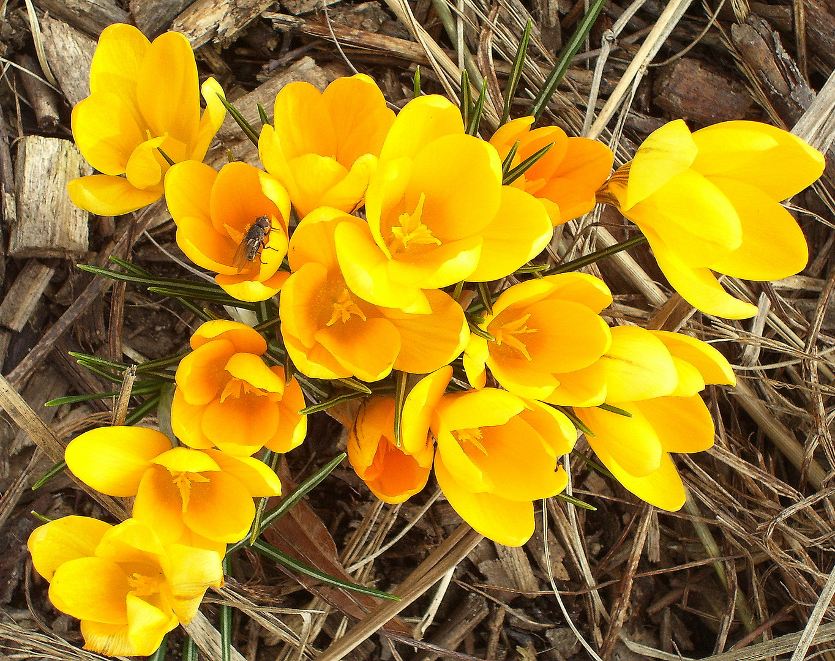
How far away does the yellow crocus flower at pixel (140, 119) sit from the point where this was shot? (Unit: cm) 20.8
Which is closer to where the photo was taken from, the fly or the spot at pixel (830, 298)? fly
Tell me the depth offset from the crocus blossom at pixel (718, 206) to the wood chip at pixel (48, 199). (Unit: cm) 6.0
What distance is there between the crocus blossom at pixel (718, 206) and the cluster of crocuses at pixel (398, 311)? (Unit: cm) 6.6
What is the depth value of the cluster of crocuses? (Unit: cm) 18.4
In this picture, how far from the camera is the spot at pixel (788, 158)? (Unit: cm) 18.4
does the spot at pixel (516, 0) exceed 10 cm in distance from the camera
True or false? True.
